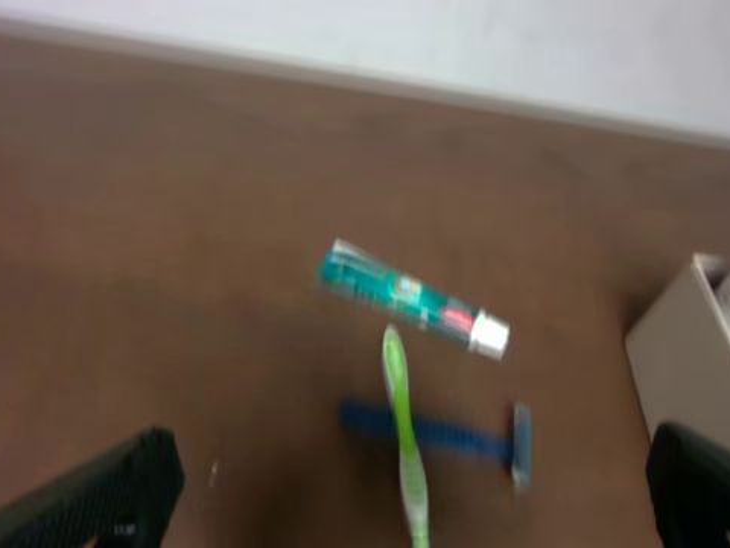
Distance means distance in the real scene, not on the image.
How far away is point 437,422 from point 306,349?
9.6 cm

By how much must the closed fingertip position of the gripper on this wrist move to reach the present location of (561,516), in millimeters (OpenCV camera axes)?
(103, 101, 170)

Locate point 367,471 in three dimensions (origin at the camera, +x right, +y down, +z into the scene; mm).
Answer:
(2, 110, 276)

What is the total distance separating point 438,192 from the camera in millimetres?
459

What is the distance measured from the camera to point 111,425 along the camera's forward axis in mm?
283

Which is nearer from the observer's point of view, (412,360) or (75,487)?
(75,487)

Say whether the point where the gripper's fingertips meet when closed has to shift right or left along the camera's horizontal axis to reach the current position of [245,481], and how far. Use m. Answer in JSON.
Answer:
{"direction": "left", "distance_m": 0.069}

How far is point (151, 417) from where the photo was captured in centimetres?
28.7

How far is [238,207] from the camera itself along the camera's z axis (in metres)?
0.419

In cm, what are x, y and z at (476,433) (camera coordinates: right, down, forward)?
(6.8, 9.7, 29.5)

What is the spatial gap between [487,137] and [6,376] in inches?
18.31

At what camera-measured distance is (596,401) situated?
31.7cm

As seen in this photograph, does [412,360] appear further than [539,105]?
No

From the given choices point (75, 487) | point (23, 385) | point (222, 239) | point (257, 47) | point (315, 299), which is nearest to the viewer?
point (75, 487)

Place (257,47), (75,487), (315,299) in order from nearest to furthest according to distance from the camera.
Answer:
(75,487) < (315,299) < (257,47)

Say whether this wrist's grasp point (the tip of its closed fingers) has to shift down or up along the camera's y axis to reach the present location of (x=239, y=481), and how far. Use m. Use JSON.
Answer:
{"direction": "down", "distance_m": 0.076}

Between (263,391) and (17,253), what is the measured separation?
210 millimetres

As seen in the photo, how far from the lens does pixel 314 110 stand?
537mm

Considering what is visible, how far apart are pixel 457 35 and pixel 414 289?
33.4 centimetres

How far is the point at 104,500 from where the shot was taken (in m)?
0.075

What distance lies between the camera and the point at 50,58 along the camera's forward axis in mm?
558

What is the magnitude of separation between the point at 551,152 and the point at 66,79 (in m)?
0.517

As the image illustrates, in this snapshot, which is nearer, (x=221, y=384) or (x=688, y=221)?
(x=221, y=384)

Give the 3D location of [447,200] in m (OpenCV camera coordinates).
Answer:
(0.077, -0.068, 0.451)

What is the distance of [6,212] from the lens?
1.283 ft

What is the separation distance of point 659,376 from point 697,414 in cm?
4.3

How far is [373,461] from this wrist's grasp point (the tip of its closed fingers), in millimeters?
198
